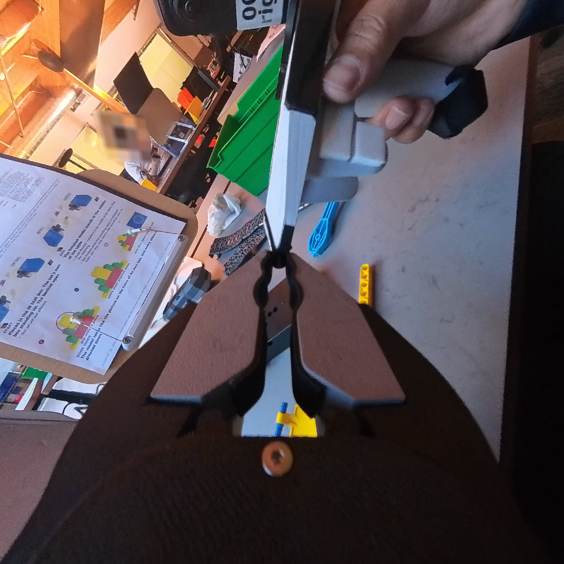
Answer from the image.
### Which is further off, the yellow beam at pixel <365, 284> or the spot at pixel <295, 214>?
yellow beam at pixel <365, 284>

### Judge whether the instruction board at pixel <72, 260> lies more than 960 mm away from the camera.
no

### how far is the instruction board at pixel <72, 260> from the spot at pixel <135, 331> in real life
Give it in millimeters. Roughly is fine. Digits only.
163

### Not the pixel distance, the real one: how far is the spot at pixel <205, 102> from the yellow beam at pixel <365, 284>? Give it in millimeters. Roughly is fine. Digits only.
2508

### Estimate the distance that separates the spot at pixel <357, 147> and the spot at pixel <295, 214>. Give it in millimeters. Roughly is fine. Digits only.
47

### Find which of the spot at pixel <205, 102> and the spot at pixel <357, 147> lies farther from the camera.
spot at pixel <205, 102>

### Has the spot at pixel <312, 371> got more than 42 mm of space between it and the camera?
yes

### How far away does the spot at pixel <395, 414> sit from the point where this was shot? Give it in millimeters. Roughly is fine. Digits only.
62

